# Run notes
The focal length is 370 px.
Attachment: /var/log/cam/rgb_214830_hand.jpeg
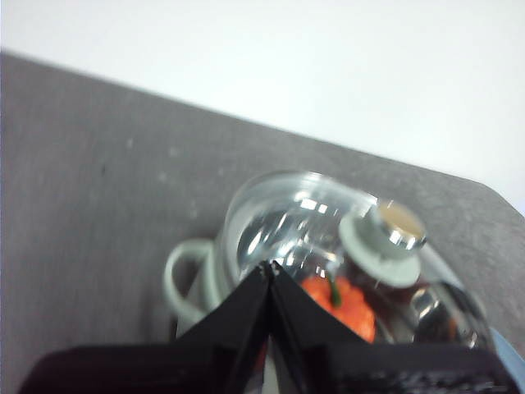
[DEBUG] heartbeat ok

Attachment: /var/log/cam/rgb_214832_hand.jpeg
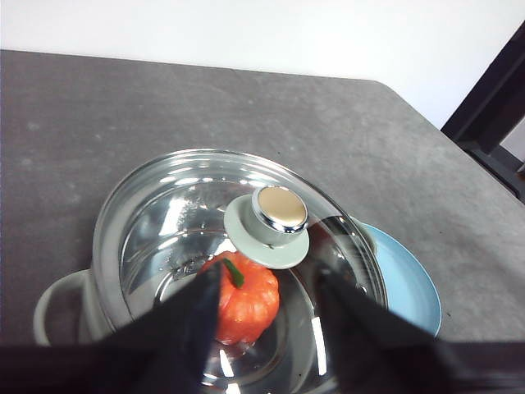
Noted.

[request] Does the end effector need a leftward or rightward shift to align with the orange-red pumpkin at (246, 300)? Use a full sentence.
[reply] Measured against the claw, the orange-red pumpkin at (246, 300) lies left.
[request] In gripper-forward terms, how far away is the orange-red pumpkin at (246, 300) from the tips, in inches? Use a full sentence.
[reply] Depth-wise, along the approach, the orange-red pumpkin at (246, 300) lies in front of the fingers by 5.8 inches.
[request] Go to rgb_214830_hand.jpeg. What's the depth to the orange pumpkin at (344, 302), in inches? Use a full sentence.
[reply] Looking through the camera, the orange pumpkin at (344, 302) is about 13.0 inches away.
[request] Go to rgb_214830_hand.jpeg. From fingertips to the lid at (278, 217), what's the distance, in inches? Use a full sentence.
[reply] The distance separating the lid at (278, 217) from the fingertips is 9.4 inches.
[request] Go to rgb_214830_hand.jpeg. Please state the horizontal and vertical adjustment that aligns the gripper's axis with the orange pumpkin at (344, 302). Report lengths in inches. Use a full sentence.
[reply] Getting the TCP in line with the orange pumpkin at (344, 302) takes 2.6 inches right and 5.1 inches down.
